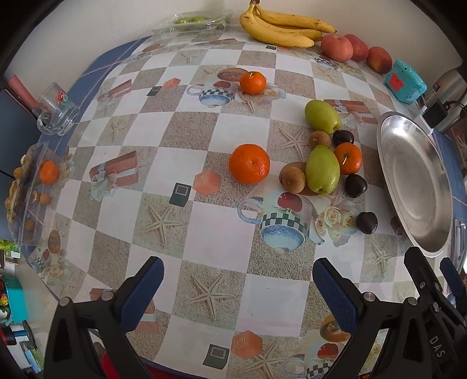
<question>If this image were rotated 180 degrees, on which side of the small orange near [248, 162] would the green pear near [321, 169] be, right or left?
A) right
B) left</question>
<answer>B</answer>
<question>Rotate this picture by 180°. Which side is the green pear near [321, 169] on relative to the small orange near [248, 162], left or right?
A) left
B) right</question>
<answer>A</answer>
